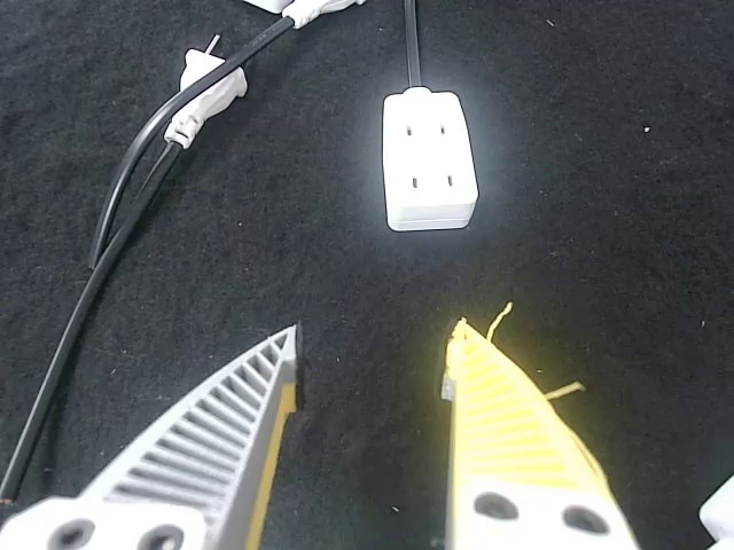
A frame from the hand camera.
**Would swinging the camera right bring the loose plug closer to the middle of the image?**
no

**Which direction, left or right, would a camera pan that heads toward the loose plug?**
left

